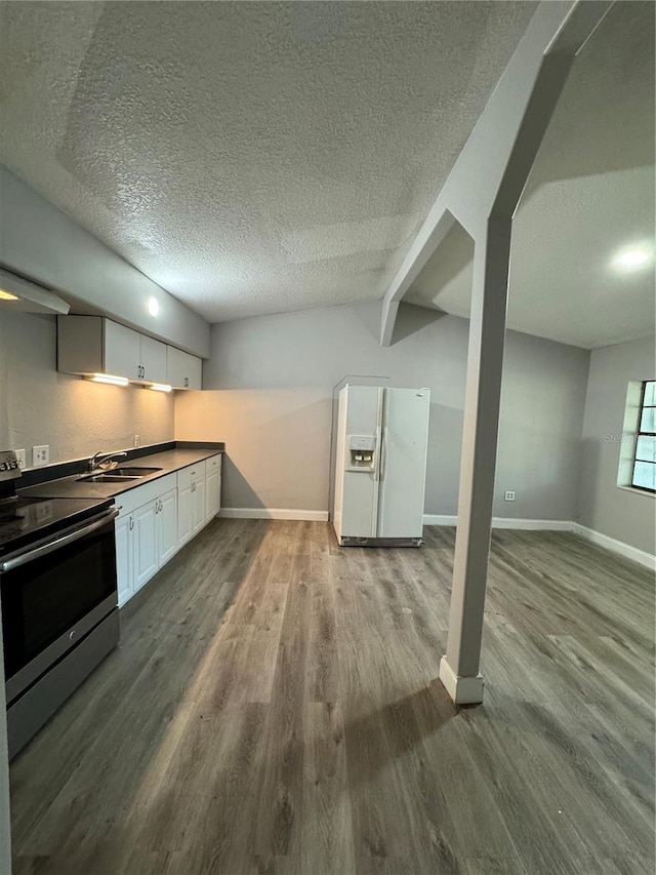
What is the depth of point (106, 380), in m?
3.01
